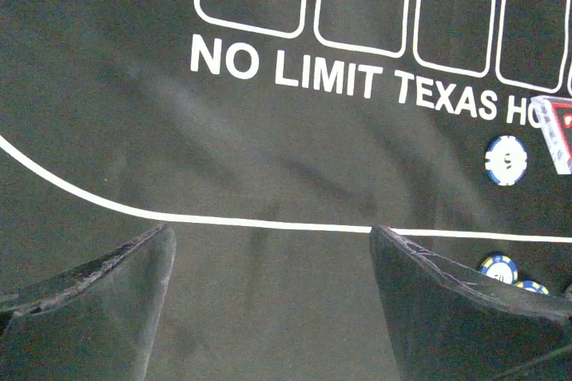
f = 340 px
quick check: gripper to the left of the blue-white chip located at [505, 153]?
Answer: Yep
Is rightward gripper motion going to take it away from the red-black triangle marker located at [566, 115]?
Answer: Nope
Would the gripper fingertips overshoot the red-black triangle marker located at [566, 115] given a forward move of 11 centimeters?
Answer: Nope
